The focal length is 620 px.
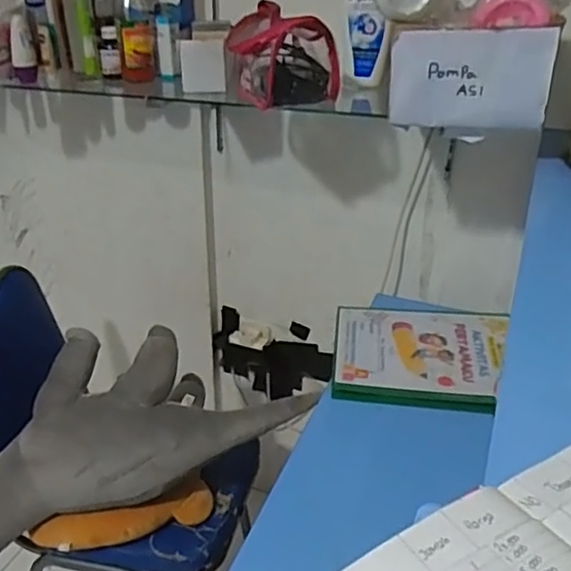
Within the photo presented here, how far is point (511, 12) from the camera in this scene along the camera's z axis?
77.6 centimetres

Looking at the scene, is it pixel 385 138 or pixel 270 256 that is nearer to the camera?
pixel 385 138

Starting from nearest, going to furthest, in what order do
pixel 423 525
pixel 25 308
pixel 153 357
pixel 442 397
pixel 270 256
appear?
pixel 423 525 → pixel 442 397 → pixel 153 357 → pixel 25 308 → pixel 270 256

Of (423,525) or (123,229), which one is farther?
(123,229)

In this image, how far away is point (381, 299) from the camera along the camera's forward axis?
1241mm

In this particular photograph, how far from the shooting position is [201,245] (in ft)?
4.724

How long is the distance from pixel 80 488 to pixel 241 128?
2.561 ft

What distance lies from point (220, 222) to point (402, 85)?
2.191 ft

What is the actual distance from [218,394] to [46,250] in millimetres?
640

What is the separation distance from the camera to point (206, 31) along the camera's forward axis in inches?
47.16

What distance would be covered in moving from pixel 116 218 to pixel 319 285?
53.0 centimetres

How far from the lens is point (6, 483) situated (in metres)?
0.998

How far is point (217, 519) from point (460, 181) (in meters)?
0.761

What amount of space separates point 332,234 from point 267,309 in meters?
0.243

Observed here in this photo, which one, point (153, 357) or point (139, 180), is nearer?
point (153, 357)

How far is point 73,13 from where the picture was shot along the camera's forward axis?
3.923ft

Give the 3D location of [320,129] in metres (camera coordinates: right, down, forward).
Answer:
(0.068, -0.312, 1.267)

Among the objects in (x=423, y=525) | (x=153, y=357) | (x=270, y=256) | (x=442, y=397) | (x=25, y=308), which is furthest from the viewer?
(x=270, y=256)

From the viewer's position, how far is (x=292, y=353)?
4.814 feet

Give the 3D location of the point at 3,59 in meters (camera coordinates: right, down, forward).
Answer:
(-0.542, -0.434, 1.171)

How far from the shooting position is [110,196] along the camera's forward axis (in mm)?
1494

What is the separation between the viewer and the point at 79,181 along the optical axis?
5.004 ft

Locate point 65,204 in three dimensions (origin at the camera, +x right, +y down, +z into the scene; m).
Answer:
(-0.578, -0.214, 1.596)
